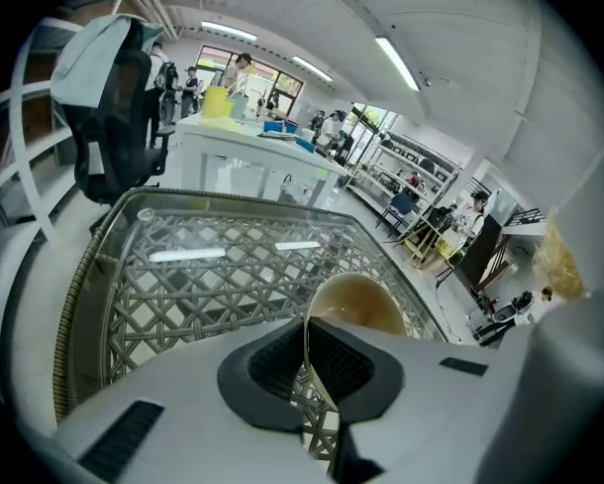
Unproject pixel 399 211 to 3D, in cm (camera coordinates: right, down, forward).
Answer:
(181.1, -56.8, 245.7)

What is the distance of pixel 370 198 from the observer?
138.92 inches

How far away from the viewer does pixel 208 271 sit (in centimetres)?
18.1

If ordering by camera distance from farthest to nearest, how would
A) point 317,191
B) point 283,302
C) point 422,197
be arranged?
point 422,197, point 317,191, point 283,302

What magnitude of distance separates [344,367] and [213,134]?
481mm

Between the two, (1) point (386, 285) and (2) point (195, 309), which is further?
(1) point (386, 285)

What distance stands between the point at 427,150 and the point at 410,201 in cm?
121.8

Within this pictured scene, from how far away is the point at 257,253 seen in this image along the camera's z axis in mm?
240

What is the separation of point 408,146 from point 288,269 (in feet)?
13.173

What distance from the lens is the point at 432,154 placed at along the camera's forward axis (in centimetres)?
214.3

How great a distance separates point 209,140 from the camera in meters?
0.305

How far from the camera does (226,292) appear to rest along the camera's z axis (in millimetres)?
173

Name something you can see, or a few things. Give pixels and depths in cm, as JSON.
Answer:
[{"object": "thin bowl", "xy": [355, 304], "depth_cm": 14.0}]

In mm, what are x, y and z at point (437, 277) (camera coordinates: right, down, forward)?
(2585, 669, 2227)

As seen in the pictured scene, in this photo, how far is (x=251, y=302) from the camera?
0.588ft

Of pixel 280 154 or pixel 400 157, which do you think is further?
pixel 400 157

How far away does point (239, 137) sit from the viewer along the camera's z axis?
33.4cm

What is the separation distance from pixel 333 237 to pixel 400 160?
3.689 m
